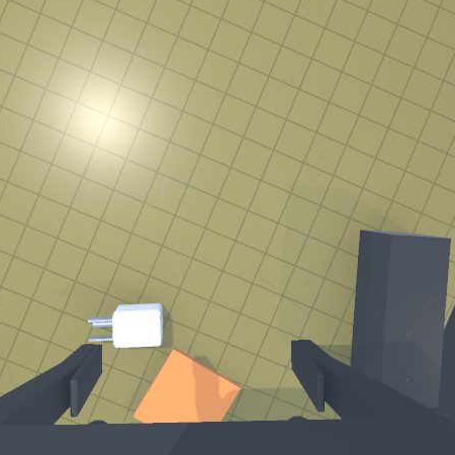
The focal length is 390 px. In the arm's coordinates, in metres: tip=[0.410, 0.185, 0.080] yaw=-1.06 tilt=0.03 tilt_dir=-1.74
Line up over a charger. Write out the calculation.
Charger: at (132, 326)
Going straight down, the gripper lands at: (190, 277)
Gap right in the image: about -0.038 m
Gap up in the image: about -0.026 m
Image right, in the arm's axes = (cos(yaw), sin(yaw)) = (cos(-1.06), sin(-1.06)) = (0.489, -0.872)
Image up, in the arm's axes = (-sin(yaw), cos(yaw)) = (0.872, 0.489)
Move = gap right * image right + gap up * image up = -0.038 * (0.489, -0.872) + (-0.026) * (0.872, 0.489) = (-0.041, 0.020) m
New position = tip + move = (0.410, 0.185) + (-0.041, 0.020) = (0.369, 0.205) m
Distance to move = sqrt((-0.041)^2 + 0.020^2) = 0.046 m
Lined up before moving (within 0.02 m)? 0.046 >= 0.02, so no
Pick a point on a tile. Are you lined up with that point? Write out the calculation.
Tile: at (186, 392)
Going straight down, the gripper lands at: (190, 277)
Gap right in the image: about -0.004 m
Gap up in the image: about -0.081 m
Image right, in the arm's axes = (cos(yaw), sin(yaw)) = (cos(-1.06), sin(-1.06)) = (0.489, -0.872)
Image up, in the arm's axes = (-sin(yaw), cos(yaw)) = (0.872, 0.489)
Move = gap right * image right + gap up * image up = -0.004 * (0.489, -0.872) + (-0.081) * (0.872, 0.489) = (-0.073, -0.036) m
New position = tip + move = (0.410, 0.185) + (-0.073, -0.036) = (0.337, 0.149) m
Distance to move = sqrt((-0.073)^2 + (-0.036)^2) = 0.081 m
Lined up (within 0.02 m)? 0.081 >= 0.02, so no
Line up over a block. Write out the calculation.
Block: at (401, 311)
Going straight down, the gripper lands at: (190, 277)
Gap right in the image: about 0.130 m
Gap up in the image: about -0.016 m
Image right, in the arm's axes = (cos(yaw), sin(yaw)) = (cos(-1.06), sin(-1.06)) = (0.489, -0.872)
Image up, in the arm's axes = (-sin(yaw), cos(yaw)) = (0.872, 0.489)
Move = gap right * image right + gap up * image up = 0.130 * (0.489, -0.872) + (-0.016) * (0.872, 0.489) = (0.050, -0.121) m
New position = tip + move = (0.410, 0.185) + (0.050, -0.121) = (0.460, 0.064) m
Distance to move = sqrt(0.050^2 + (-0.121)^2) = 0.131 m
Lined up before moving (within 0.02 m)? 0.131 >= 0.02, so no
